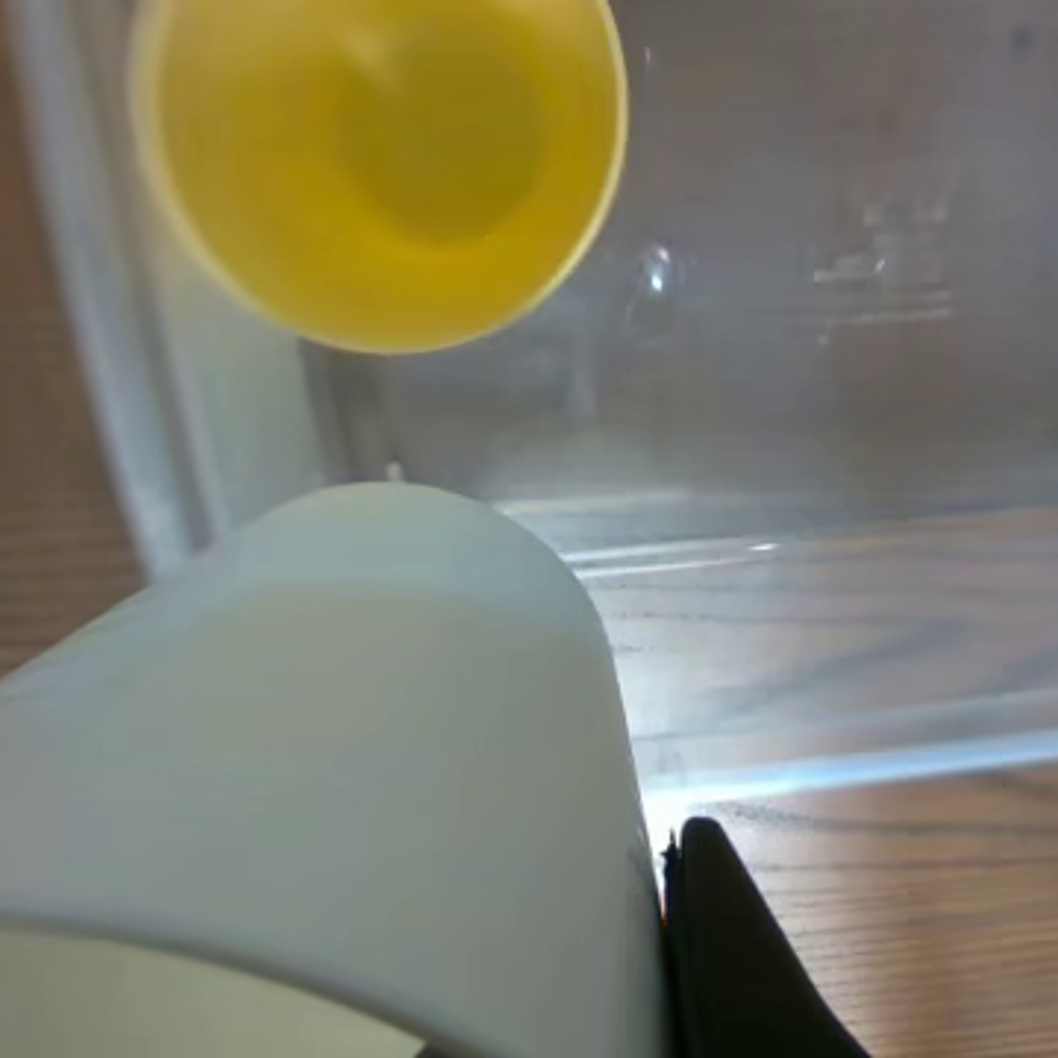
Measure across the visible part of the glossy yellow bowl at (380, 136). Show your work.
Actual size ≈ 7.5 cm
Edges: (151, 176), (615, 176)
Size in the image = 615 − 151 = 464 px
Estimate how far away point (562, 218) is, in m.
0.173
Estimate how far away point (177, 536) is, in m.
0.258
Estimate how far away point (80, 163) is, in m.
0.225
